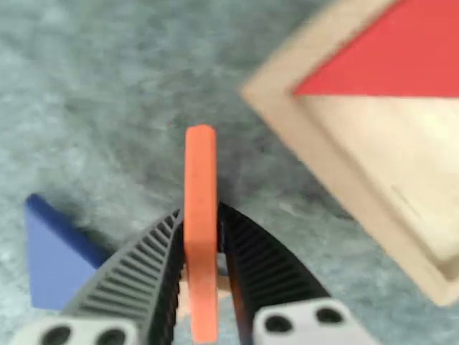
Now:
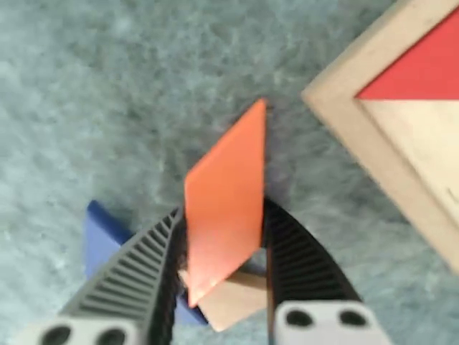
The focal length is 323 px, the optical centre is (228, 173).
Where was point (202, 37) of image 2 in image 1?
[138, 29]
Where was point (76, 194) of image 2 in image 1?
[19, 187]
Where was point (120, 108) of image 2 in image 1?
[59, 100]
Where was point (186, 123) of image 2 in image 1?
[126, 116]
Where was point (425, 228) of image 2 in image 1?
[370, 225]
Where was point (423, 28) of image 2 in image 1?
[356, 23]
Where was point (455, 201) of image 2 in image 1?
[401, 198]
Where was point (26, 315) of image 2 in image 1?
out of view
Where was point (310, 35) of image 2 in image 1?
[248, 29]
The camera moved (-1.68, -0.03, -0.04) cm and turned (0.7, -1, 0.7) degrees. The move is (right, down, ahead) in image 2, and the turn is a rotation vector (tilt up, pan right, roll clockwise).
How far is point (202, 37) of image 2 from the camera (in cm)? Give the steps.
Same point in image 1: (138, 29)
Lens distortion: small
Corrected for the turn = (138, 29) rotated by (-0.7, 1, -0.7) degrees = (143, 35)
Disparity in x = 143 − 202 = -59 px
Pixels from centre = 143 − 228 = -85 px
Depth = (focal length × move right − pixels from centre × move ahead) ÷ disparity = (323 × (-1.68) − (-85) × (-0.04)) ÷ (-59) = (-542.64 − 3.4) ÷ (-59) = -546.04 ÷ (-59) = 9.3 cm
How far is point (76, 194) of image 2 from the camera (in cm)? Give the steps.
Same point in image 1: (19, 187)
Lens distortion: small
Corrected for the turn = (19, 187) rotated by (-0.7, 1, -0.7) degrees = (27, 193)
Disparity in x = 27 − 76 = -49 px
Pixels from centre = 27 − 228 = -201 px
Depth = (focal length × move right − pixels from centre × move ahead) ÷ disparity = (323 × (-1.68) − (-201) × (-0.04)) ÷ (-49) = (-542.64 − 8.04) ÷ (-49) = -550.68 ÷ (-49) = 11.2 cm
